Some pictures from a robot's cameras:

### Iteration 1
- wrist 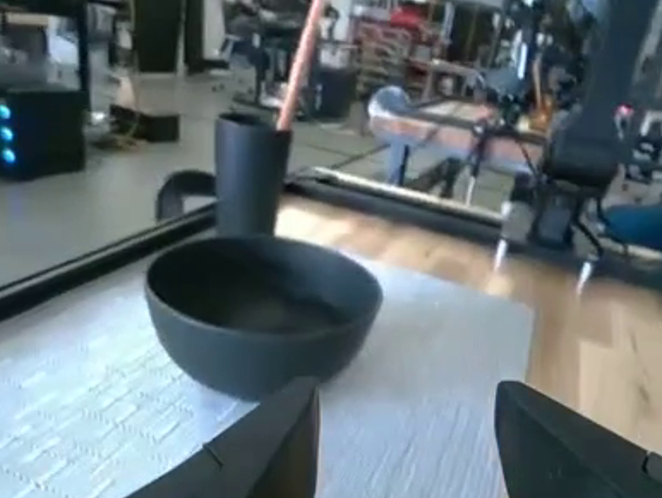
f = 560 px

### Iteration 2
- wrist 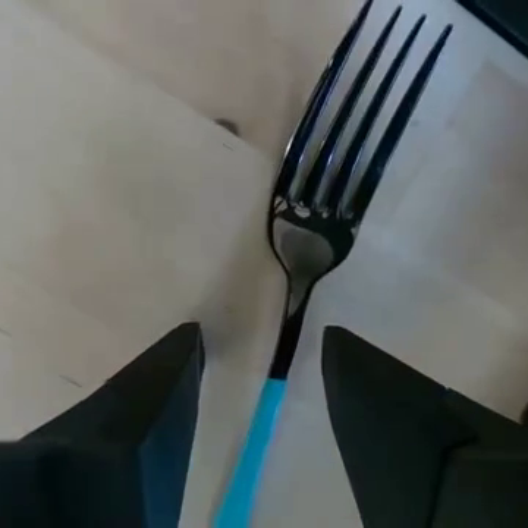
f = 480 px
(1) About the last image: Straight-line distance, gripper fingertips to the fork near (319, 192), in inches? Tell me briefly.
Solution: The gap is 1.6 inches.
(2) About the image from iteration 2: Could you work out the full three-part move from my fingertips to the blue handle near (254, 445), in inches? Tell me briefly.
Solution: That's 0.1 inches left, 1.2 inches down and 0.1 inches forward.
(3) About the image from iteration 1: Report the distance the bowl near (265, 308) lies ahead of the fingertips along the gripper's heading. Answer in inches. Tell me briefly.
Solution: The bowl near (265, 308) is 12.4 inches ahead.
